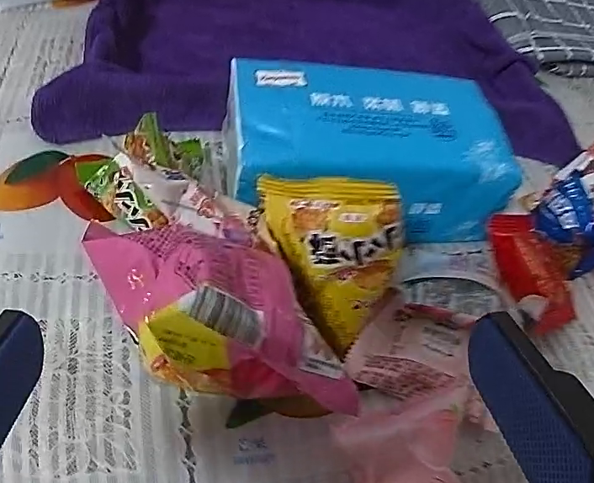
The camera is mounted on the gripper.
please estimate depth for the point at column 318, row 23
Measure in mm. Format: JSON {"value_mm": 423}
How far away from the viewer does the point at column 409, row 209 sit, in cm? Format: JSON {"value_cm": 26.7}
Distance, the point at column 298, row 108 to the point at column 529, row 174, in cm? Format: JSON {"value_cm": 19.6}
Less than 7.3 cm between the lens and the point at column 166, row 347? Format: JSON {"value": false}
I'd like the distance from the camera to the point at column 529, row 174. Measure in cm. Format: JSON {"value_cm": 34.8}
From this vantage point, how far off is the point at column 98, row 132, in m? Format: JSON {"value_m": 0.295}
